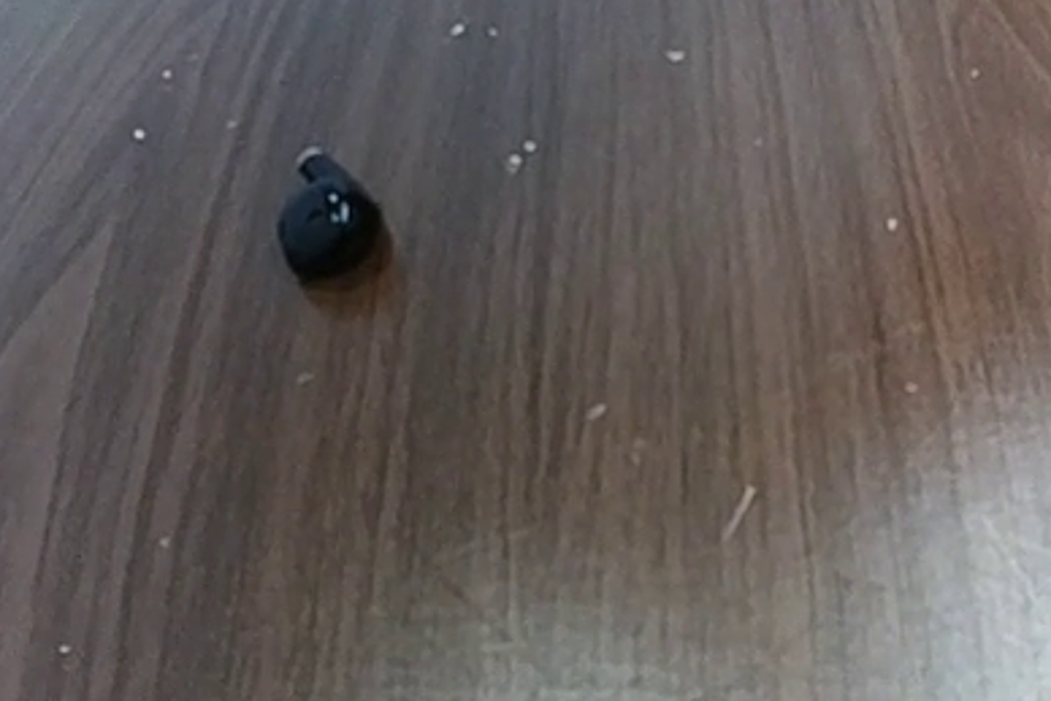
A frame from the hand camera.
The breadth of the black earbud at column 331, row 220 is about 17 millimetres.
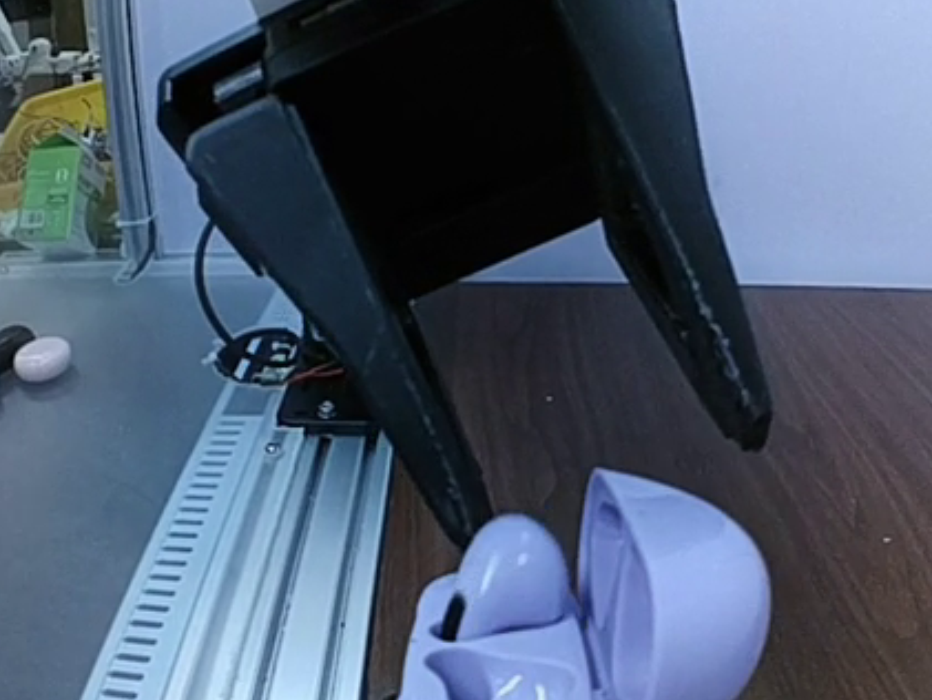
The breadth of the pale lavender earbud at column 510, row 585 is about 13 millimetres.
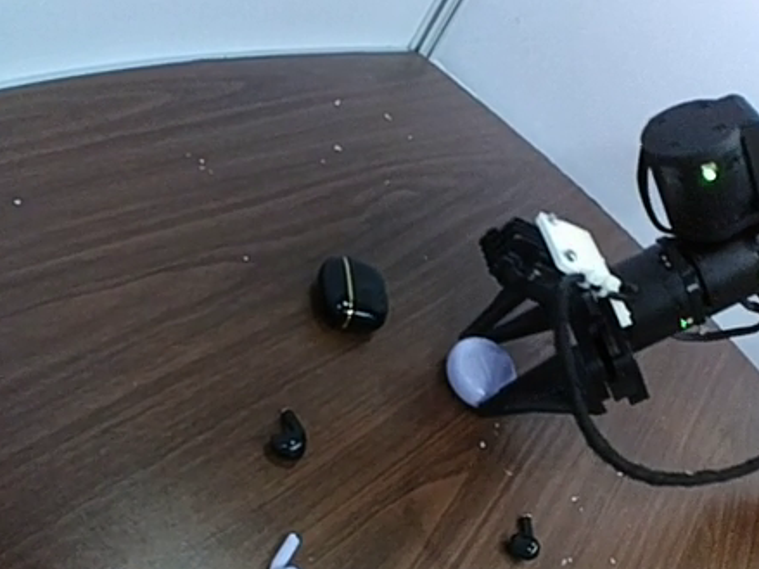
The breadth of the black case is about 46 millimetres.
